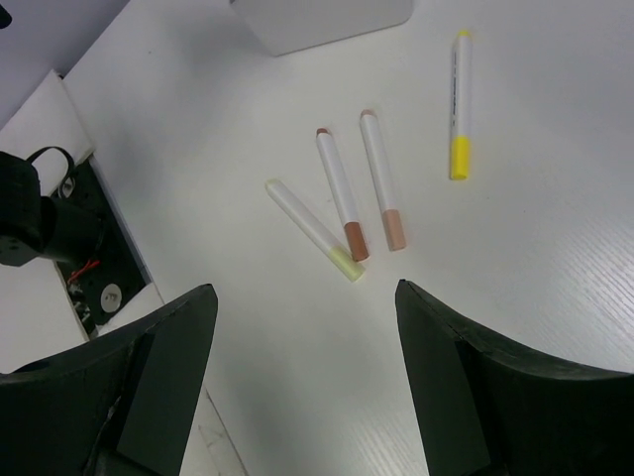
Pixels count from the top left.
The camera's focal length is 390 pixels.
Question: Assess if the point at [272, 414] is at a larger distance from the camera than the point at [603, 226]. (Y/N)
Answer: Y.

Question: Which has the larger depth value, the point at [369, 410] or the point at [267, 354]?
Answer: The point at [267, 354].

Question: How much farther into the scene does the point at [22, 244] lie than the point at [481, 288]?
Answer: 2.9 inches.

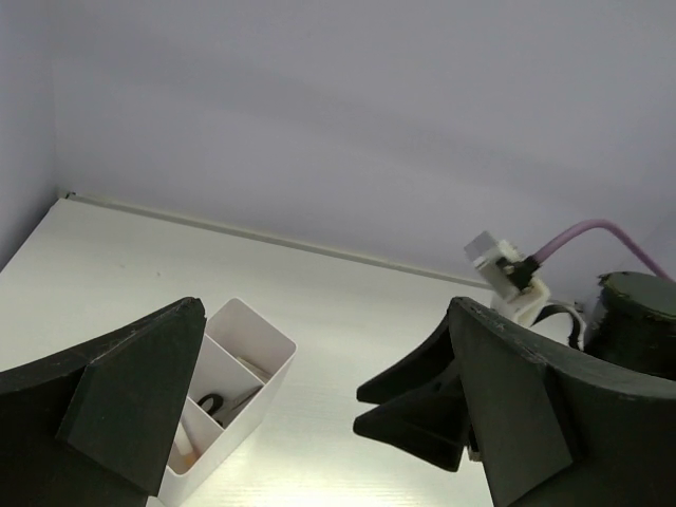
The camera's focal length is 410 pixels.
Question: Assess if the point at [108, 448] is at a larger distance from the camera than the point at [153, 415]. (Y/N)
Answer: N.

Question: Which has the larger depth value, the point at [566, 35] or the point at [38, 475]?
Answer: The point at [566, 35].

